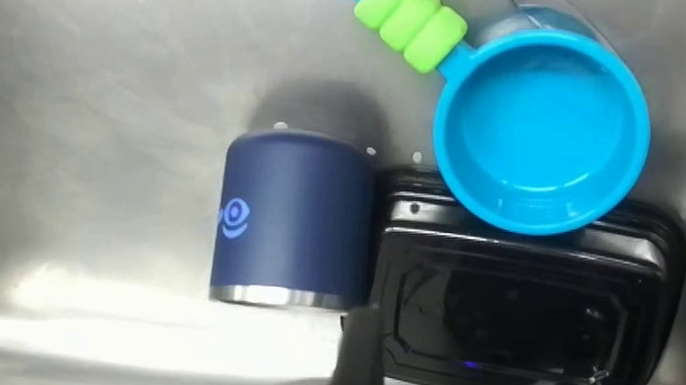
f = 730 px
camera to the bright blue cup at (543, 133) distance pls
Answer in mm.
about 447 mm
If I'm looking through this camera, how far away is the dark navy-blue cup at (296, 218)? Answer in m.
about 0.39 m
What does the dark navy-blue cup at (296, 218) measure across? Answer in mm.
about 89 mm
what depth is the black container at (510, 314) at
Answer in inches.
about 18 in
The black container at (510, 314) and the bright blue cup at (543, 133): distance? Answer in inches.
about 4 in
